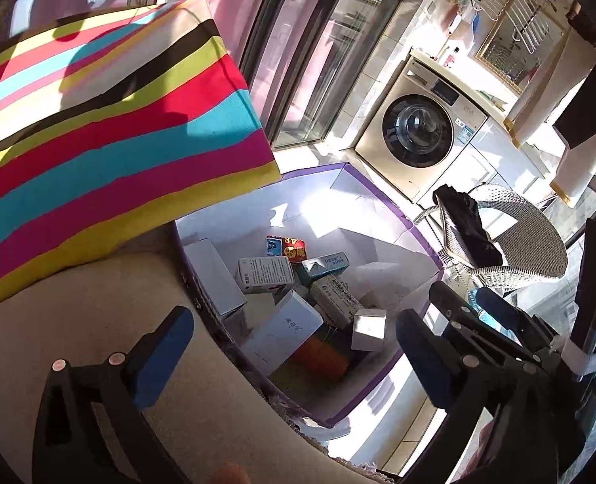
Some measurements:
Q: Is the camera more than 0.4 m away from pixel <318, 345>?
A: no
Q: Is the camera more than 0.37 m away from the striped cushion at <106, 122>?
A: no
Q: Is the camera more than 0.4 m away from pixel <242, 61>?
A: yes
